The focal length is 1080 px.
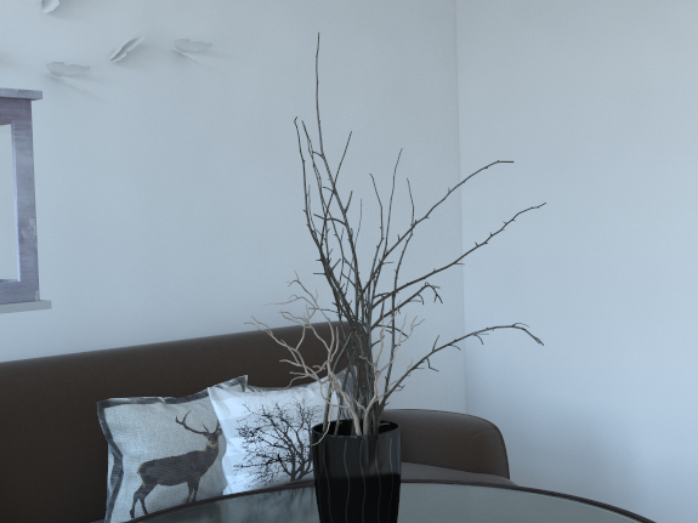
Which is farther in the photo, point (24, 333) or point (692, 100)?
point (692, 100)

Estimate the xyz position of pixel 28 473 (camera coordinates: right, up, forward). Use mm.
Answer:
(-806, -534, 2729)

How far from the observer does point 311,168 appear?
12.4 feet

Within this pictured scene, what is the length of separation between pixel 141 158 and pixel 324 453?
59.3 inches

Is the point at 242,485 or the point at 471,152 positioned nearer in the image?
the point at 242,485

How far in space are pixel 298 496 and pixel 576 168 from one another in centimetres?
184

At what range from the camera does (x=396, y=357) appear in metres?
4.08

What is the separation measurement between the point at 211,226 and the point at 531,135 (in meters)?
1.33

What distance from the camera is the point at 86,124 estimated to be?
3.16 m

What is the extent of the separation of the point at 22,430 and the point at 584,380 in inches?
82.1

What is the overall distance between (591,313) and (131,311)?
1.67 meters

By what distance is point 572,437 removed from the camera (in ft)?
13.1

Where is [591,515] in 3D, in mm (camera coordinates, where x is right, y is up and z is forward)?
(547, -571, 2417)

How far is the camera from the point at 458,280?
4332 millimetres

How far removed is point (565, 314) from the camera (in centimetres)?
400

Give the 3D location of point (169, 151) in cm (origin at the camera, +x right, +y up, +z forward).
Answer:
(-56, 34, 336)

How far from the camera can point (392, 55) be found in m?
4.06

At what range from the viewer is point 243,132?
3565 mm

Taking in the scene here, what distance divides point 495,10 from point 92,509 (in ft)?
7.98

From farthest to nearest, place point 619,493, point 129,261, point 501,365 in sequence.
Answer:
point 501,365 > point 619,493 > point 129,261

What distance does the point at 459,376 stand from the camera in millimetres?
4339

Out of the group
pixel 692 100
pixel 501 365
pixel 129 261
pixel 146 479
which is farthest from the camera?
pixel 501 365

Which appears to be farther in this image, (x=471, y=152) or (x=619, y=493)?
(x=471, y=152)
